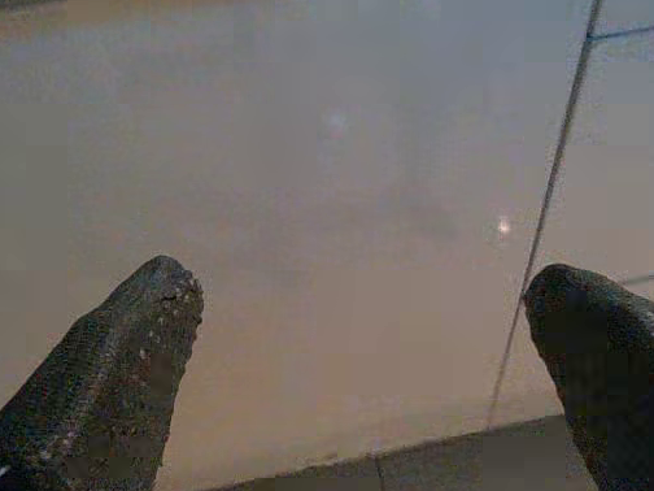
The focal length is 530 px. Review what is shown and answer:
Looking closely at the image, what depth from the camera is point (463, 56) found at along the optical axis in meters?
0.309

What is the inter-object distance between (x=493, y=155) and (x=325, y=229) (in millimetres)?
130

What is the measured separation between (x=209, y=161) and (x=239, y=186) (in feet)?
0.090

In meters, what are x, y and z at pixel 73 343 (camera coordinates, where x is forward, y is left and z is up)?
(0.071, 0.035, -0.013)

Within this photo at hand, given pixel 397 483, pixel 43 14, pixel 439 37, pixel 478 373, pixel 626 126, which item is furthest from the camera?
pixel 397 483

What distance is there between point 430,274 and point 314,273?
10.0 cm

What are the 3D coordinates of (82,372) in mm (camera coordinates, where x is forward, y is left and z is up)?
(65, 31, -16)

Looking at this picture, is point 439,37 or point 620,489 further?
point 439,37

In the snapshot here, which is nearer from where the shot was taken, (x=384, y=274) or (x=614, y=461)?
(x=614, y=461)

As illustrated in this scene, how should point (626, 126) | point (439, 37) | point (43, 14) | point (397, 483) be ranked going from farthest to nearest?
point (397, 483)
point (626, 126)
point (439, 37)
point (43, 14)

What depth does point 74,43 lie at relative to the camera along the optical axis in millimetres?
264

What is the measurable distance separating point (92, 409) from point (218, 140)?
27.3 cm

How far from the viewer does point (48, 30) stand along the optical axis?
0.258 m

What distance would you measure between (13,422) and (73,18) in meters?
0.253

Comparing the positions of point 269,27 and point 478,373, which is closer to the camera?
point 269,27

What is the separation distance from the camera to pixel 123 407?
2.72 inches

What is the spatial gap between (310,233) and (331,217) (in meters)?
0.020

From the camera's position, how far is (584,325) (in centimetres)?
8.4

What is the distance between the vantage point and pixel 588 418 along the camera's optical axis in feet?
0.269

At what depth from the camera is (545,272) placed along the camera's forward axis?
0.095 meters

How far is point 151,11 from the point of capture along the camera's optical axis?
25.9 centimetres

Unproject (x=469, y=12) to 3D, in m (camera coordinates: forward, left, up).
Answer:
(0.291, -0.079, 0.129)

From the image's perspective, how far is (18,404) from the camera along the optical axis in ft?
0.203
